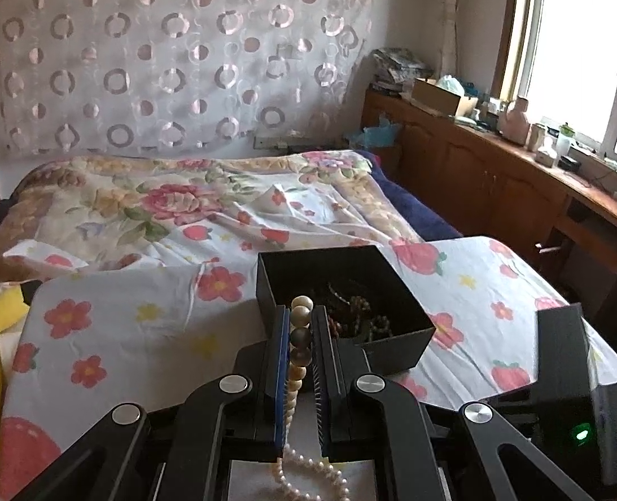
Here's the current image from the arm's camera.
Q: In terms of depth, which comes first from the camera: the point at (390,286) or the point at (386,212)?
A: The point at (390,286)
Q: dist the point at (398,378) to the point at (390,286) in cm? No need to be exact. Write numbers in words.
A: Nine centimetres
Q: what depth is the point at (48,53) at
I need it in cm. No need to be exact. Write numbers in words.
A: One hundred twenty-two centimetres
Q: What depth does the camera see the point at (398,378) at in cm? No need to be exact. Write numbers in words.
A: Twenty-nine centimetres
Q: So how far is the point at (144,307) from the point at (386,212) in cm? No need to be exact. Write numbers in words.
A: Ninety-four centimetres
Q: Please determine whether the point at (154,270) is closer to the camera than the point at (96,164). Reply YES or NO.
A: YES
Q: How long would a straight line from the point at (48,53) to the point at (154,270) be in cm? No need to be exact. Write numbers in words.
A: One hundred eighty centimetres
Q: Would you say the point at (144,307) lies more than 20 centimetres from where the camera is? Reply YES or NO.
A: YES
